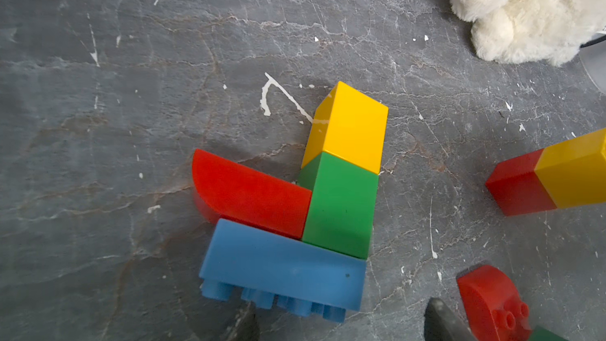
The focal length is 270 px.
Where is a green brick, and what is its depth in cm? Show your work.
Position in the image: (340, 218)
Edge pixels: (327, 248), (342, 160)
Apparent span = √((342 - 327)² + (248 - 160)²) = 89 px
Real span ≈ 3.8 cm
Distance from the camera = focal length × real span / apparent span = 270 × 3.8 / 89 = 11.5 cm
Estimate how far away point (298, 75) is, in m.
0.17
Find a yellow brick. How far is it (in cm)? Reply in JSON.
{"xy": [584, 169], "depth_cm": 16.9}
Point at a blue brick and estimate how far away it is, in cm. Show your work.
Position in the image: (313, 278)
Edge pixels: (206, 255), (361, 300)
Apparent span = √((361 - 206)² + (300 - 255)²) = 161 px
Real span ≈ 6.3 cm
Distance from the camera = focal length × real span / apparent span = 270 × 6.3 / 161 = 10.6 cm
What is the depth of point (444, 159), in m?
0.21
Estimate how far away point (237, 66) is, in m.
0.15
